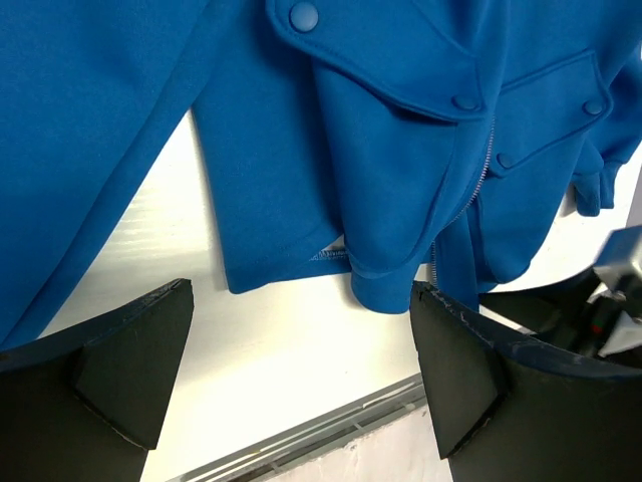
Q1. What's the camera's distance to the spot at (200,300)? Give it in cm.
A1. ~26.0 cm

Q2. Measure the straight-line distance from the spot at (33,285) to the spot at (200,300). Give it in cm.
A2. ~9.4 cm

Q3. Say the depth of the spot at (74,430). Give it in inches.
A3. ~3.1 in

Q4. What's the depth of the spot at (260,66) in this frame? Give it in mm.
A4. ~235 mm

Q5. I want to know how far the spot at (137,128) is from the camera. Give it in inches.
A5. ~7.8 in

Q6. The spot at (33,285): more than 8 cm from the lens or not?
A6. yes

